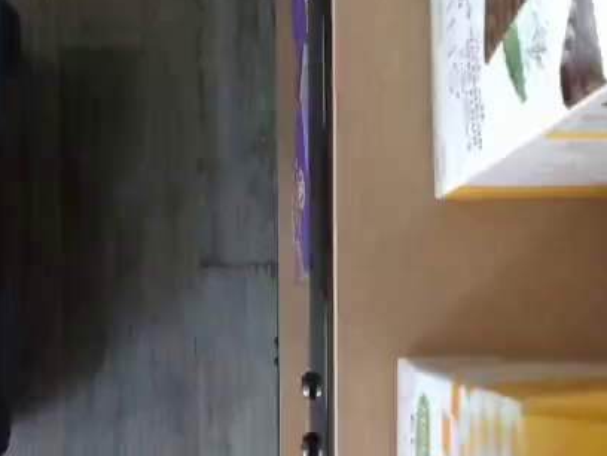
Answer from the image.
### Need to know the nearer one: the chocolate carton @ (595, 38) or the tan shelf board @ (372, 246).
chocolate carton

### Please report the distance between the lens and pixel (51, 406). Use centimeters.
94.4

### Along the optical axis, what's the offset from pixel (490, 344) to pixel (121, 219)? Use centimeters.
71.8

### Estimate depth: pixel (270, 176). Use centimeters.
98.1

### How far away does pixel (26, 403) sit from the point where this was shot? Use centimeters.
94.3

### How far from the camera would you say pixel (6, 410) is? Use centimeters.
84.0

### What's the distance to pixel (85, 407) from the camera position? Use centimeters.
94.5

